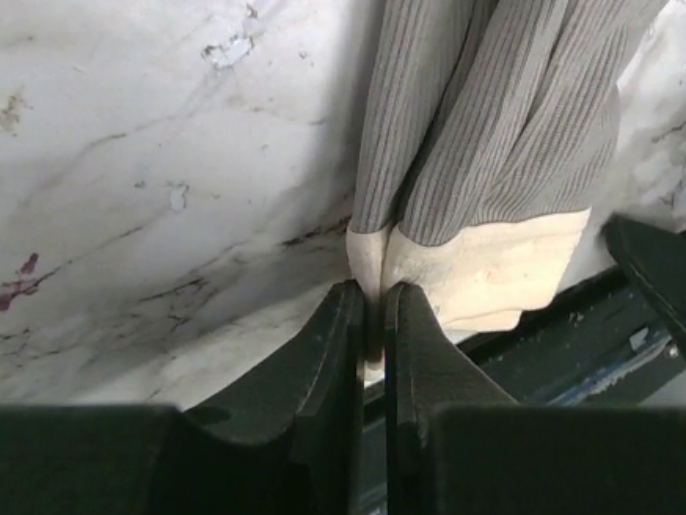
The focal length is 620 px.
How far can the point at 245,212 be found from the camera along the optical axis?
136 mm

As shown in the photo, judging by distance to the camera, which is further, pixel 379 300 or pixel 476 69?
pixel 379 300

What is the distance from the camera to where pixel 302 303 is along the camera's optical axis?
0.529ft

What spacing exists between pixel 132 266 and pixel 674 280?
7.68 inches

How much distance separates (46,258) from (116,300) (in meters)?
0.018

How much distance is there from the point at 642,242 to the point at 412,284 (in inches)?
5.23

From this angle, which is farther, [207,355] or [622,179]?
[622,179]

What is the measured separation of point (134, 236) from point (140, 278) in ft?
0.034

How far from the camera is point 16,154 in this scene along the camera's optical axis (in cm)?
10.5

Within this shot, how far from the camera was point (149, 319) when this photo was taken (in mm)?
138

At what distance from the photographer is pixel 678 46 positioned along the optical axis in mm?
191

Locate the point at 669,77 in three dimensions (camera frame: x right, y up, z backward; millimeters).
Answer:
(113, 62, -198)

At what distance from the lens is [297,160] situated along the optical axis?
0.135 m

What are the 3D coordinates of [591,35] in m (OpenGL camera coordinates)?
(0.053, 0.048, -0.125)

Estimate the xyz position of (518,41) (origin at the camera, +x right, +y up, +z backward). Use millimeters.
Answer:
(35, 42, -116)

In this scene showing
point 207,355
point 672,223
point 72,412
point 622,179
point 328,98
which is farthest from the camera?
point 672,223

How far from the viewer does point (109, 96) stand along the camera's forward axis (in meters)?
0.107

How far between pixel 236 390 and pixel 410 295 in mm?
53

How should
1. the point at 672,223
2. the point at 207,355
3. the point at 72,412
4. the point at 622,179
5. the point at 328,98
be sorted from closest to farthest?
the point at 72,412 < the point at 328,98 < the point at 207,355 < the point at 622,179 < the point at 672,223

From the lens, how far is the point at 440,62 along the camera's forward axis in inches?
4.86

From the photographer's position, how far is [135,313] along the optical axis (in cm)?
13.5

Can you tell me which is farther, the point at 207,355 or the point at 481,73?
the point at 207,355
